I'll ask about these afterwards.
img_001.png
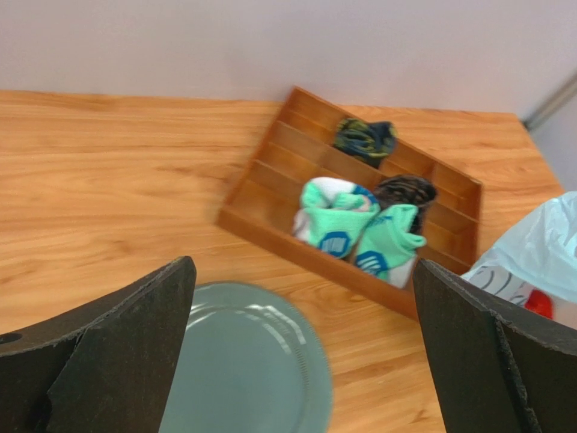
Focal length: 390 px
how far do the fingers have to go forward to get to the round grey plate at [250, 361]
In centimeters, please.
7.1
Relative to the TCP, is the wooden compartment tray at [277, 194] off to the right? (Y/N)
N
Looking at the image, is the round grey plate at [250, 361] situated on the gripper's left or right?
left
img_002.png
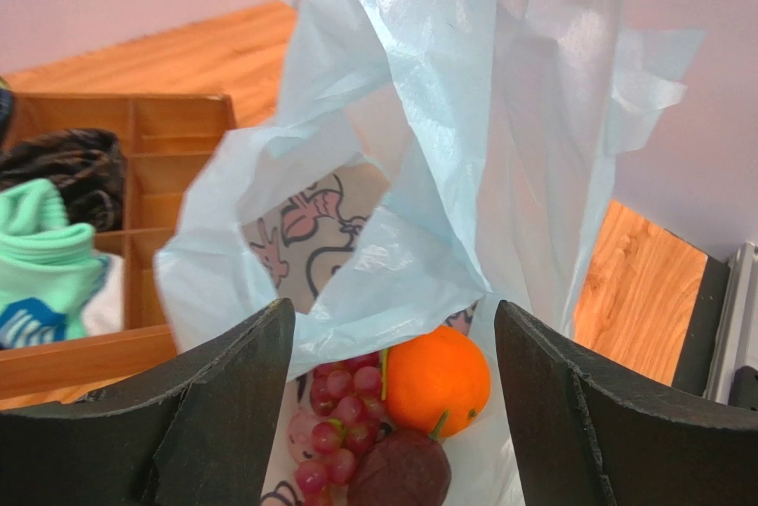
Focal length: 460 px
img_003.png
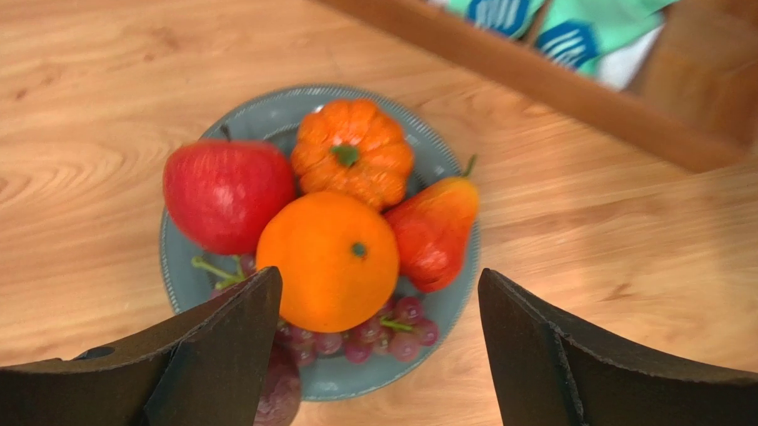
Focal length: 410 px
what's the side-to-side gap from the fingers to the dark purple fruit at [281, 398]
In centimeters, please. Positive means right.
-5.5
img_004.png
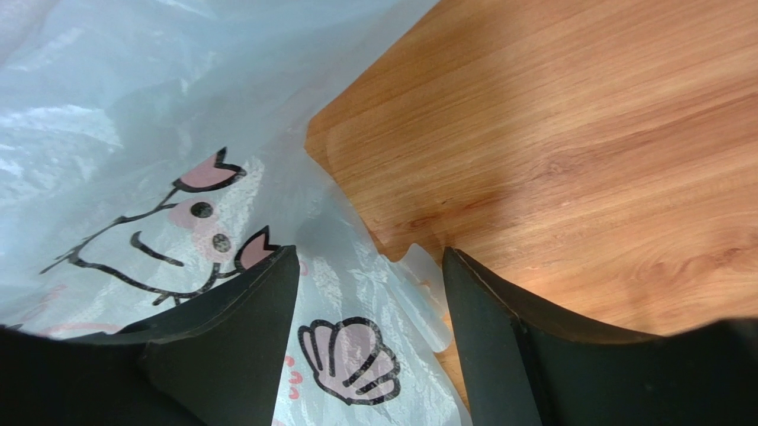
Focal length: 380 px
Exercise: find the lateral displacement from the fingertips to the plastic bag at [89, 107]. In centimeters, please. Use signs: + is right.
-10.3
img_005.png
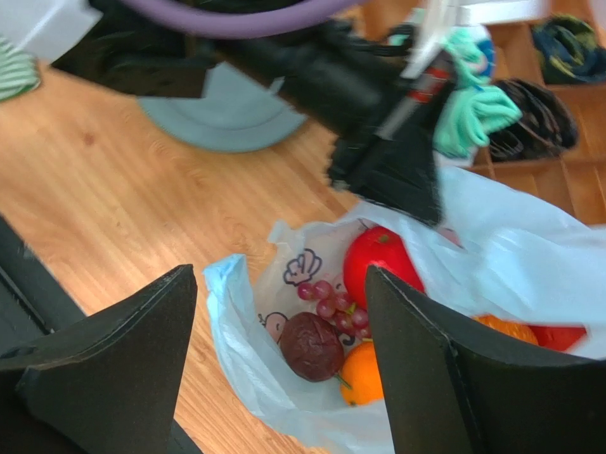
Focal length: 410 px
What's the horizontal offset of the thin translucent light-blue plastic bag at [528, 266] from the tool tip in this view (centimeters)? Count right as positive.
12.9
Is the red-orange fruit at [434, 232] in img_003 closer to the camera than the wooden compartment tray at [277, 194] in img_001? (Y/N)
Y
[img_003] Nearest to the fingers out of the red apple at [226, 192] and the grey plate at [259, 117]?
red apple
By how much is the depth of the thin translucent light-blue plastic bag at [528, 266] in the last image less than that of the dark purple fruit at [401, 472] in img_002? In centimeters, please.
5.2
